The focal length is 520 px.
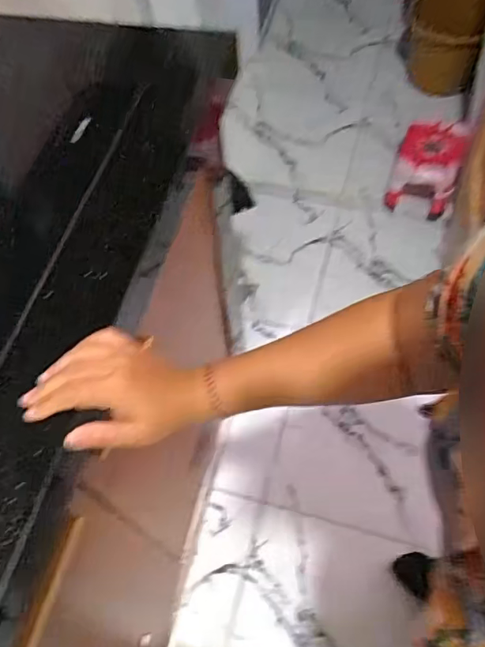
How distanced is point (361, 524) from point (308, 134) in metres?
1.31

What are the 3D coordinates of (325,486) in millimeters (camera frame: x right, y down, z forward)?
(203, 397, 1244)

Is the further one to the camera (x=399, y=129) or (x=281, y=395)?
(x=399, y=129)

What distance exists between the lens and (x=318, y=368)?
0.46 meters

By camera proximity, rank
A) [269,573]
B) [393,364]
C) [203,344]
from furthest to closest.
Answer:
1. [203,344]
2. [269,573]
3. [393,364]

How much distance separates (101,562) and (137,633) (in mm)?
170

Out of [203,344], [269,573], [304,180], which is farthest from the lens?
[304,180]

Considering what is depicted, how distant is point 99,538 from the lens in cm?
114.2

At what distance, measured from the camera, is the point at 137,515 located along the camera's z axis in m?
1.20

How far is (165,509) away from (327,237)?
942mm

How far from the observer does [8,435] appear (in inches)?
16.53

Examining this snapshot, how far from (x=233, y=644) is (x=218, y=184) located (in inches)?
52.83

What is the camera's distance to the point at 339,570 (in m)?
1.14

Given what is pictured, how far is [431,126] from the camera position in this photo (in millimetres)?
1594

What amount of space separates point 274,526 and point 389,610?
299mm

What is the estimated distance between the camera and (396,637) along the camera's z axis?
1.06 meters

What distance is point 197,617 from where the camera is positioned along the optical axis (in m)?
1.10

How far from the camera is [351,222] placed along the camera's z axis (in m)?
1.66

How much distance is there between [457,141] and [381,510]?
106.1cm

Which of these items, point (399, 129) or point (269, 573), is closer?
point (269, 573)

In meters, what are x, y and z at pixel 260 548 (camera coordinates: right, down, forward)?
(0.042, 0.525, 1.177)

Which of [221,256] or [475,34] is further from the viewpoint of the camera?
[475,34]

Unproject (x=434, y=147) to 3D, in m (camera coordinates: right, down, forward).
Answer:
(0.553, -0.505, 1.536)
